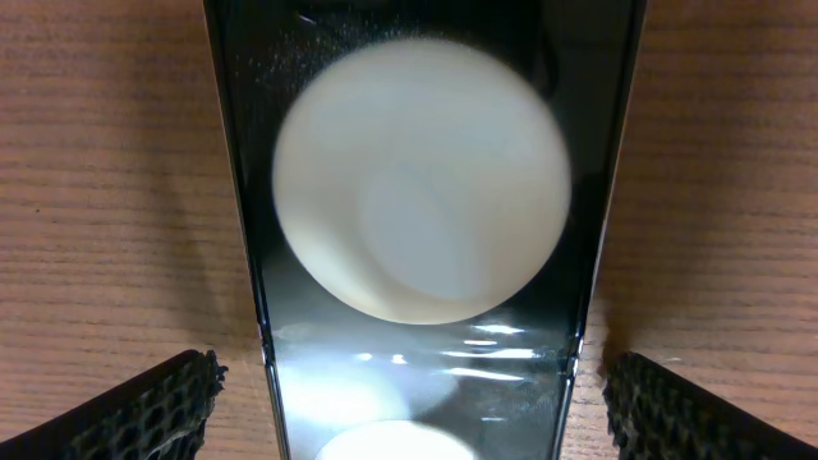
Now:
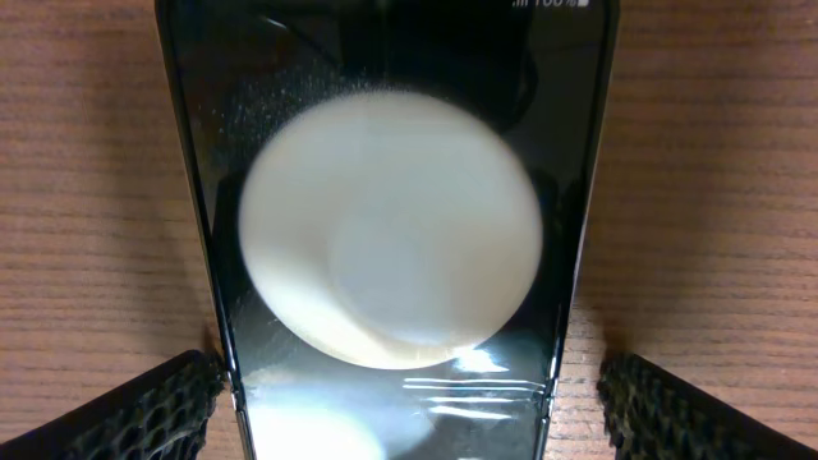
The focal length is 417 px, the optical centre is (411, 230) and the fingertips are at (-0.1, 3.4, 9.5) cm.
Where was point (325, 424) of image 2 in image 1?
[350, 380]
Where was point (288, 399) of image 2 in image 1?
[317, 355]
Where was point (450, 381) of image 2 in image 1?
[474, 339]
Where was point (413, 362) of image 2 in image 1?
[438, 317]
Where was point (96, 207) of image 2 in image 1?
[136, 162]
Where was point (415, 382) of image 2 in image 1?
[440, 339]
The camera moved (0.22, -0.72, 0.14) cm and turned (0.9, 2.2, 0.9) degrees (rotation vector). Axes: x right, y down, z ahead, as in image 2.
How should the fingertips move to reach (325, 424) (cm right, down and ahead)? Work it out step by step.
In image 1: (350, 380)
Lens distortion: small
With the camera's turn undone = (350, 380) rotated by (-0.9, -2.2, -0.9) degrees = (336, 389)
Shift in y = 389 - 424 = -35 px
Pixels from centre = 389 - 230 = 159 px
Depth = (focal length * move down - pixels from centre * move ahead) / shift = (417 * (-0.72) - 159 * 0.14) / (-35) = (-300.24 - 22.26) / (-35) = -322.5 / (-35) = 9.2 cm
Right of the camera = (x - centre x) * depth / focal length = (325 - 411) * 9.2 / 417 = -1.9 cm
Down from the camera = (y - centre y) * depth / focal length = (424 - 230) * 9.2 / 417 = 4.3 cm
Offset = (right, down, depth) - fingertips = (-1.9, 4.3, 9.2) - (-0.1, 3.4, 9.5) = (-1.8, 0.9, -0.3) cm
Between the fingers? yes
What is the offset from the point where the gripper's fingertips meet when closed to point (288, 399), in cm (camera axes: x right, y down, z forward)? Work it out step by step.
In image 1: (317, 355)
Lens distortion: small
With the camera's turn undone = (317, 355) rotated by (-0.9, -2.2, -0.9) degrees = (302, 365)
Shift in y = 365 - 399 = -34 px
Pixels from centre = 365 - 230 = 135 px
Depth = (focal length * move down - pixels from centre * move ahead) / shift = (417 * (-0.72) - 135 * 0.14) / (-34) = (-300.24 - 18.9) / (-34) = -319.14 / (-34) = 9.4 cm
Right of the camera = (x - centre x) * depth / focal length = (288 - 411) * 9.4 / 417 = -2.8 cm
Down from the camera = (y - centre y) * depth / focal length = (399 - 230) * 9.4 / 417 = 3.8 cm
Offset = (right, down, depth) - fingertips = (-2.8, 3.8, 9.4) - (-0.1, 3.4, 9.5) = (-2.7, 0.4, -0.1) cm
Between the fingers? maybe
